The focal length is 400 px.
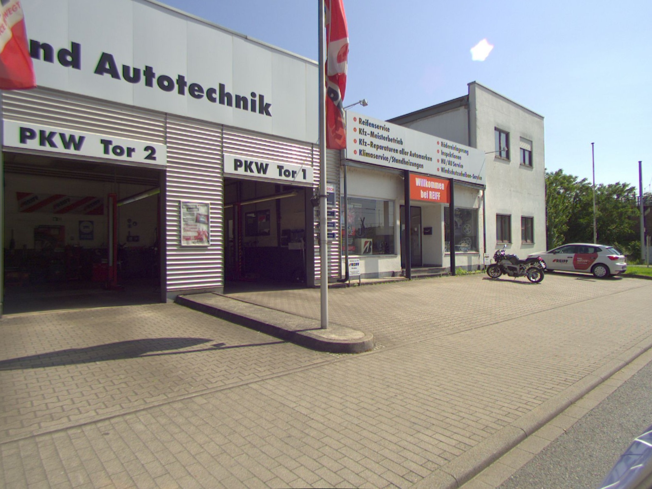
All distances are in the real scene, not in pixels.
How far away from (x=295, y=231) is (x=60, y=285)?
863 centimetres

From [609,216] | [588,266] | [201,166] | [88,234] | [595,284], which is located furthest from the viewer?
[609,216]

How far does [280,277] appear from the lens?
50.5 feet

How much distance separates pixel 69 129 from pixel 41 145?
618 millimetres

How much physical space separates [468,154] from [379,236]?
5.87 metres

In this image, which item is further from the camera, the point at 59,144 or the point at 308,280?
the point at 308,280

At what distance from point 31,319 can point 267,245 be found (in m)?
9.34

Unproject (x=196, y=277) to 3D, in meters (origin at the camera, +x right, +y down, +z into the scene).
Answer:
(-3.16, 0.78, 9.85)

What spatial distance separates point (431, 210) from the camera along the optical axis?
1741 cm

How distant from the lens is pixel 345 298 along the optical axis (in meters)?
10.3

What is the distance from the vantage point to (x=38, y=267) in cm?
1448

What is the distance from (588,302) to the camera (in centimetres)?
1050

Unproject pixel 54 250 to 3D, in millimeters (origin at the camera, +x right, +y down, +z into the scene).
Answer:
(-10556, 226, 15639)

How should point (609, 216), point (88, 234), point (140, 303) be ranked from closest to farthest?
point (140, 303)
point (88, 234)
point (609, 216)

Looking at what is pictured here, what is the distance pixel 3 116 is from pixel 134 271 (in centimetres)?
1098

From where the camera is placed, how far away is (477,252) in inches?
739

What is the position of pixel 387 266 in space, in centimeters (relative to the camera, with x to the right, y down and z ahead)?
(223, 76, 1462)

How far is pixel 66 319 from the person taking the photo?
7525mm

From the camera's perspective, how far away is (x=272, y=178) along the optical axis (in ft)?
36.9

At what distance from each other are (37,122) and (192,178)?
3164mm

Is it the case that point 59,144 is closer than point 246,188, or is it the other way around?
point 59,144

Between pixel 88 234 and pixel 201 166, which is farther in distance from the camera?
pixel 88 234

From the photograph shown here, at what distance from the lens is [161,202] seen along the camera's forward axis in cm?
962
